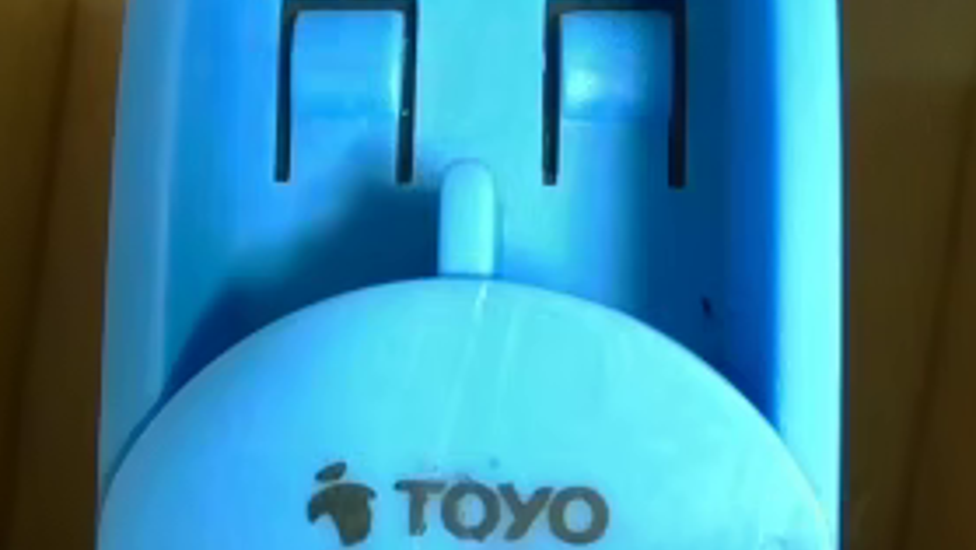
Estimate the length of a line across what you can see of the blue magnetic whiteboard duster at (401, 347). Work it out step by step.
Real span ≈ 5.1 cm
Edges: (105, 343), (839, 355)
Span in the image = √((839 − 105)² + (355 − 343)²) = 734 px
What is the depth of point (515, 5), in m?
0.091
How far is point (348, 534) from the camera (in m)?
0.073
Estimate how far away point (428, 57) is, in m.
0.091
